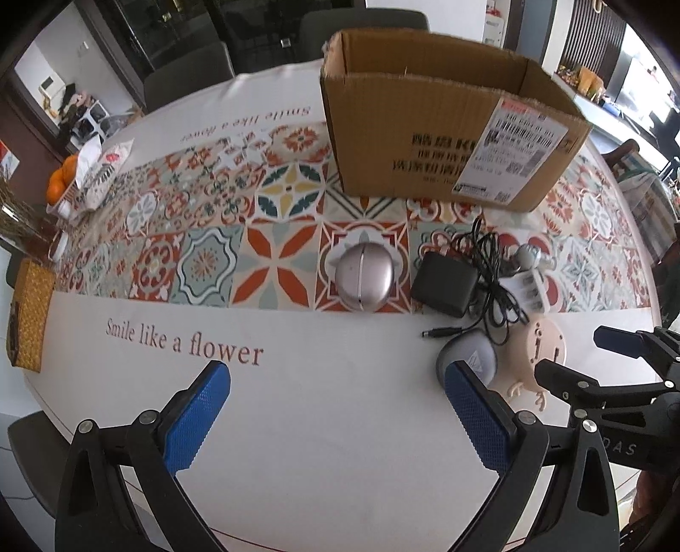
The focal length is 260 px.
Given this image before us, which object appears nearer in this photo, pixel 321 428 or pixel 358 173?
pixel 321 428

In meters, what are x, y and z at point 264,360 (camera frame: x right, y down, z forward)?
(-0.068, 0.067, 0.229)

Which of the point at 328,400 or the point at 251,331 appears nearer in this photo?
the point at 328,400

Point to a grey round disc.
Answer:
(468, 357)

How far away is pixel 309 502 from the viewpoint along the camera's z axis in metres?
0.179

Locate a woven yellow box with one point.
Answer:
[28, 314]

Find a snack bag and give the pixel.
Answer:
(102, 170)

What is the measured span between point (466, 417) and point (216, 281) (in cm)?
26.2

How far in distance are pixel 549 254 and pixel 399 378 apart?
8.77 inches

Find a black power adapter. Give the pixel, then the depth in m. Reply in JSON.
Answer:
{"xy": [444, 283], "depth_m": 0.204}

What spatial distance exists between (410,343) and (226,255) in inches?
8.41

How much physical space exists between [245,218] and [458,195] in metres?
0.241

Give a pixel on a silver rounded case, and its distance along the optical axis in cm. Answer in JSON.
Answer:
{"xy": [361, 276], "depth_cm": 21.5}

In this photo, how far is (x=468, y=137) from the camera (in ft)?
0.537

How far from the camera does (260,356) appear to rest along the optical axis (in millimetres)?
231

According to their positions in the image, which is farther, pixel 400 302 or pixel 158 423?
pixel 400 302

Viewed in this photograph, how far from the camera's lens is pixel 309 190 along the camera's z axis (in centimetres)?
28.8

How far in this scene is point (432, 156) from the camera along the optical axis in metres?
0.194

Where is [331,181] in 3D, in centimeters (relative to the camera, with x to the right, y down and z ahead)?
(-0.7, -12.5, 28.8)

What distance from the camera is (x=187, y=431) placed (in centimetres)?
6.8

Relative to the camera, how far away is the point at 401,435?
19.2 cm

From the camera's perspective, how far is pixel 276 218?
0.280 meters

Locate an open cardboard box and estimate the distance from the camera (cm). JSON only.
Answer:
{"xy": [446, 128], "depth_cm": 16.1}
